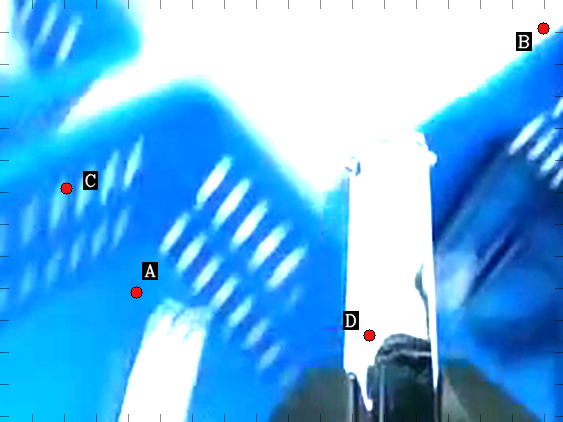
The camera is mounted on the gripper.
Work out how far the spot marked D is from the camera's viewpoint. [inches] Roughly 4.0 inches
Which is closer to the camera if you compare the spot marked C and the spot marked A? The spot marked C
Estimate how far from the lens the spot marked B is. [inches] Roughly 14.1 inches
